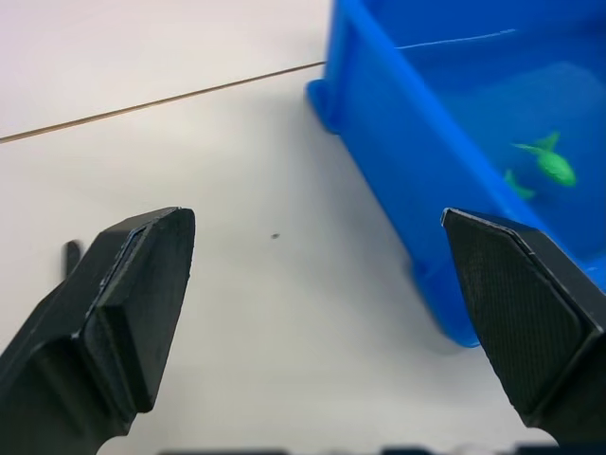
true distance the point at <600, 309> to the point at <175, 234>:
3.1 inches.
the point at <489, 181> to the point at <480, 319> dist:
2.6 inches.
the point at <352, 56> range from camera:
7.4 inches.
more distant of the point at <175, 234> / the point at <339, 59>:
The point at <339, 59>.
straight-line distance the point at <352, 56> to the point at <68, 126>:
6.7 inches.
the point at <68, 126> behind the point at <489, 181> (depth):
3.6 inches.
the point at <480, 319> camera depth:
3.2 inches.
